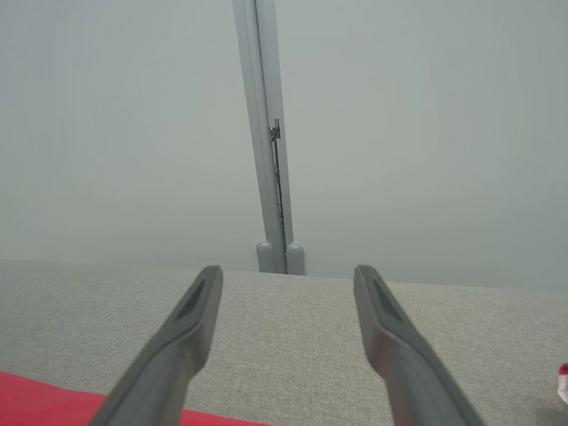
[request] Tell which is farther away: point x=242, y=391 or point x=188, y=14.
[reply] point x=188, y=14
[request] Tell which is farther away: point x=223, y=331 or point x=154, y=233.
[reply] point x=154, y=233
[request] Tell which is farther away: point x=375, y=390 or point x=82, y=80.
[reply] point x=82, y=80
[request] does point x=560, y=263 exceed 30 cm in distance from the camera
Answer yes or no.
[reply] yes
